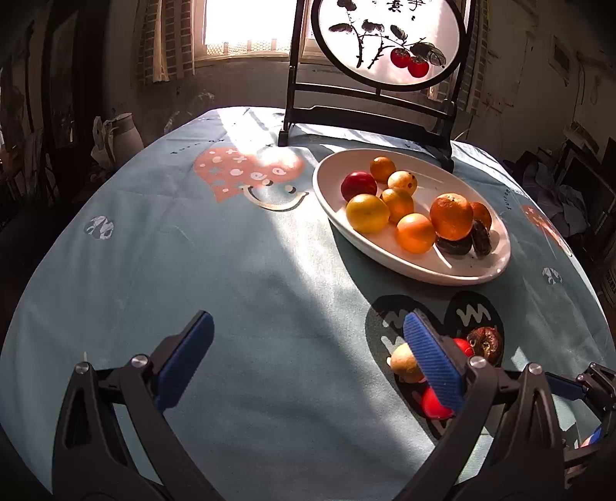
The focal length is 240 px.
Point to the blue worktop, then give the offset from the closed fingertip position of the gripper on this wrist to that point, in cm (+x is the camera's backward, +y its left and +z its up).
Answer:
(231, 270), offset (-5.6, 6.2, 1.4)

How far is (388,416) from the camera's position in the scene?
0.385ft

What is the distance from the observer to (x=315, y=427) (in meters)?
0.111

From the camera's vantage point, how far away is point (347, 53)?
0.343m

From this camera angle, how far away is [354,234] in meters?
0.184

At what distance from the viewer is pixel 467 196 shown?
0.963 ft

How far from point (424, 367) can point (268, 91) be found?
3.608 ft

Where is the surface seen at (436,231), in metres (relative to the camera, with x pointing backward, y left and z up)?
(-0.202, -0.122, 0.013)

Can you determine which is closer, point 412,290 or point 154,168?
point 412,290

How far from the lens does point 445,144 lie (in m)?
0.419

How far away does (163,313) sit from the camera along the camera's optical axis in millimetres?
149

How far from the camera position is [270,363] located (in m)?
0.139

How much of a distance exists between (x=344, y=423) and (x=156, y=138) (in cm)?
136.8

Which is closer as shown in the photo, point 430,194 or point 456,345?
point 456,345

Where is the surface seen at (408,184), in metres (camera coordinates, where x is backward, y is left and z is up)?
(-0.268, -0.124, 0.075)

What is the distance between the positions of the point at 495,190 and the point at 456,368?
1.606 feet

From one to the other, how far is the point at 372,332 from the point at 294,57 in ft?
1.487

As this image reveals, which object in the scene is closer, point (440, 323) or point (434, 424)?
point (434, 424)
